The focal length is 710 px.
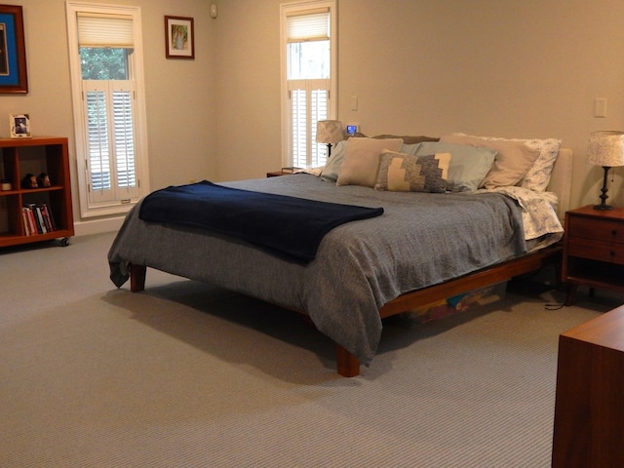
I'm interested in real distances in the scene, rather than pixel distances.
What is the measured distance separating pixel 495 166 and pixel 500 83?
0.70m

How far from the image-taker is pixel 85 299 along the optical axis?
4.47 m

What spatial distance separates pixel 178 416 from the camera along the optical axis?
2.88 metres

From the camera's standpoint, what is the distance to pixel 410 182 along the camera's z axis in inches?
177

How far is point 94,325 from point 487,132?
2957mm

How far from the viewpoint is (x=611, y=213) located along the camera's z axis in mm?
4141

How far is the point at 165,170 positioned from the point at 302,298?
403 centimetres

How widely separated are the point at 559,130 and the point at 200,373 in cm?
287

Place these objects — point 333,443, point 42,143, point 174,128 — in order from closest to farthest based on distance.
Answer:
point 333,443 → point 42,143 → point 174,128

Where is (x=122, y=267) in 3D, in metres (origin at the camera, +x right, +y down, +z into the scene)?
(-1.23, 0.22, 4.59)

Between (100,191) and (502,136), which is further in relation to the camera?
(100,191)

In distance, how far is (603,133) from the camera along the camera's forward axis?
4242 millimetres

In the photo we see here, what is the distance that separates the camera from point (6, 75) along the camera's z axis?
18.9 ft

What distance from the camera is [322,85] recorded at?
6.18 meters

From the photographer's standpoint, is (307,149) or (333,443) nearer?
(333,443)

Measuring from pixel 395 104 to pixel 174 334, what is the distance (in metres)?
2.76

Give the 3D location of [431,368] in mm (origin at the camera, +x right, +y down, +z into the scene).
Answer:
(571, 641, 3383)

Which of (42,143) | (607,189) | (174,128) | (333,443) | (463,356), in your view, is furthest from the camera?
(174,128)

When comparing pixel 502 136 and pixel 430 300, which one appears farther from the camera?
pixel 502 136

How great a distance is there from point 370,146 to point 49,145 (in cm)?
286

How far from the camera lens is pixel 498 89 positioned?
4945 millimetres

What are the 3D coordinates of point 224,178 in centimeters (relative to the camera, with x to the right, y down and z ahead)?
(-92, -58, 743)

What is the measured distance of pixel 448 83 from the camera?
5.23 metres
